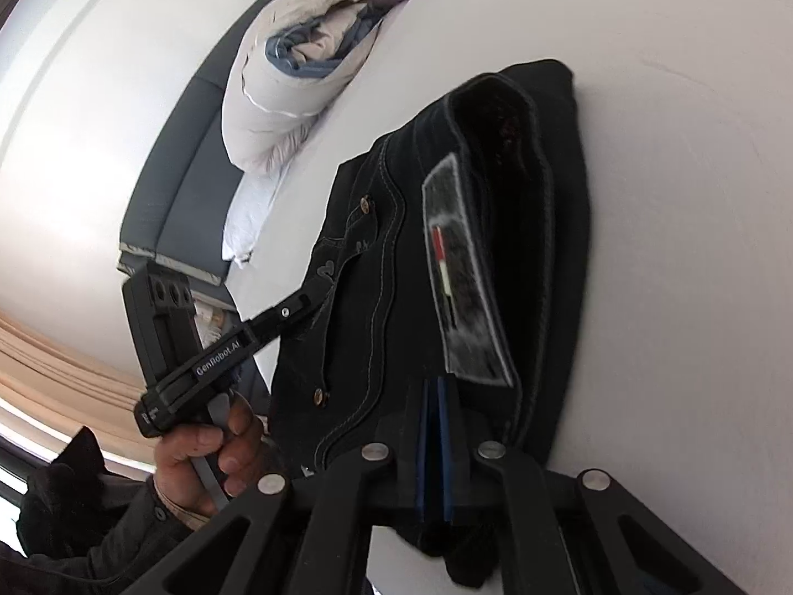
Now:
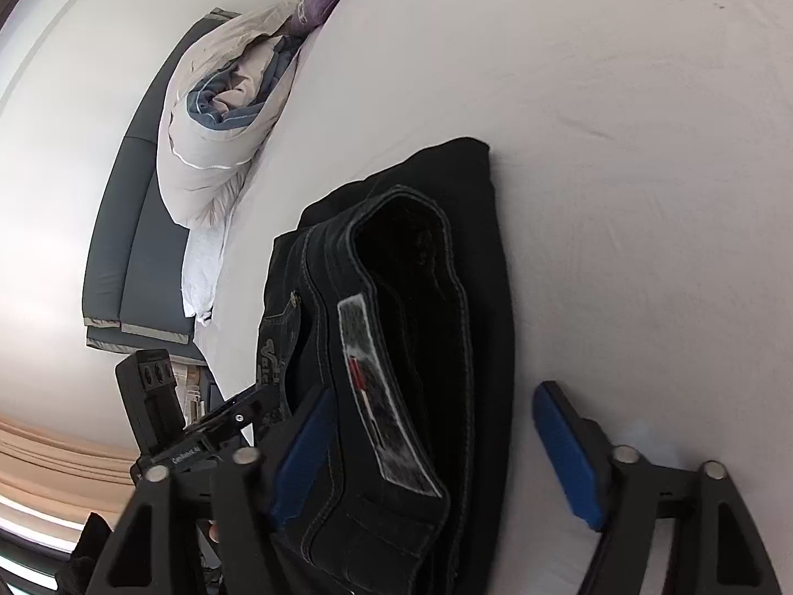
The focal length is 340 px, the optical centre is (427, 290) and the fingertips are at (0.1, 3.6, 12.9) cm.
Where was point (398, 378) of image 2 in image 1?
[483, 244]
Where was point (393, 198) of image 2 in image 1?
[487, 79]
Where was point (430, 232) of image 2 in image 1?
[517, 117]
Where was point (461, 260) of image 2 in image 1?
[547, 143]
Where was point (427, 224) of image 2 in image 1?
[514, 111]
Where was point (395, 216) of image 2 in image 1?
[484, 106]
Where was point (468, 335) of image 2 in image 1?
[552, 207]
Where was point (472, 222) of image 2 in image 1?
[554, 123]
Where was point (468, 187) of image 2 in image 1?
[554, 95]
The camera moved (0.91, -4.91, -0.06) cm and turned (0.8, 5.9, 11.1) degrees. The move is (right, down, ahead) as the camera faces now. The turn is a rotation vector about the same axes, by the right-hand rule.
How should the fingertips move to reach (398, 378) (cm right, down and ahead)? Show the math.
Same point in image 1: (483, 244)
Lens distortion: small
With the camera's turn undone = (483, 244) rotated by (-0.8, -5.9, -11.1) degrees = (438, 243)
Disparity in y = 243 - 378 = -135 px
Pixels from centre = 243 - 290 = -47 px
Depth = (focal length * move down - pixels from centre * move ahead) / disparity = (340 * (-4.91) - (-47) * (-0.06)) / (-135) = (-1669.4 - 2.82) / (-135) = -1672.22 / (-135) = 12.4 cm
Right of the camera = (x - centre x) * depth / focal length = (398 - 427) * 12.4 / 340 = -1.1 cm
Down from the camera = (y - centre y) * depth / focal length = (378 - 290) * 12.4 / 340 = 3.2 cm
Offset = (right, down, depth) - fingertips = (-1.1, 3.2, 12.4) - (0.1, 3.6, 12.9) = (-1.2, -0.4, -0.5) cm
Between the fingers? yes
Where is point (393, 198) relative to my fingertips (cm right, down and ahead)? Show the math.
Same point in image 1: (487, 79)
Lens distortion: too large to triangulate
Depth by eye: about 12.6 cm
Right of the camera = (x - centre x) * depth / focal length = (393 - 427) * 12.6 / 340 = -1.3 cm
Down from the camera = (y - centre y) * depth / focal length = (198 - 290) * 12.6 / 340 = -3.4 cm
Offset = (right, down, depth) - fingertips = (-1.3, -3.4, 12.6) - (0.1, 3.6, 12.9) = (-1.4, -7.0, -0.3) cm
Between the fingers? no
